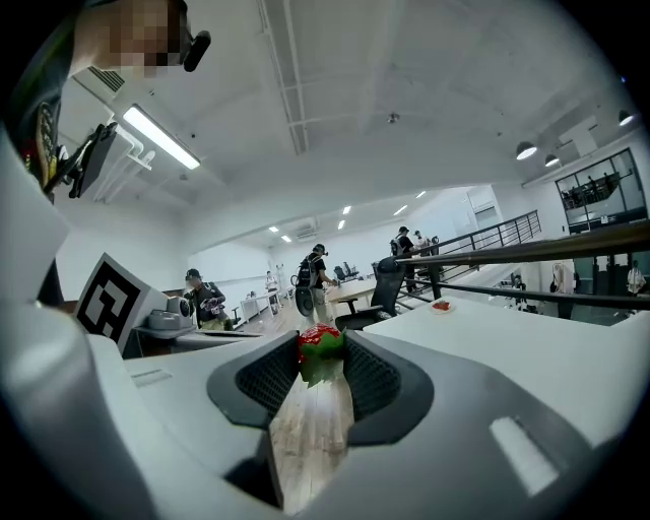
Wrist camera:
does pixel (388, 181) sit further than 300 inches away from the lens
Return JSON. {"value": false}
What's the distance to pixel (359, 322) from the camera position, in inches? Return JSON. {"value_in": 57.2}
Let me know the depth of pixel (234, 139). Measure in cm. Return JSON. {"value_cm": 183.9}
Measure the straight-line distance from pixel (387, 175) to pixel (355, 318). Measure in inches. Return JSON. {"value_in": 103.6}
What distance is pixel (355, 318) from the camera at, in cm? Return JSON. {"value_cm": 157.6}
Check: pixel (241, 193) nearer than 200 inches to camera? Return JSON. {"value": true}
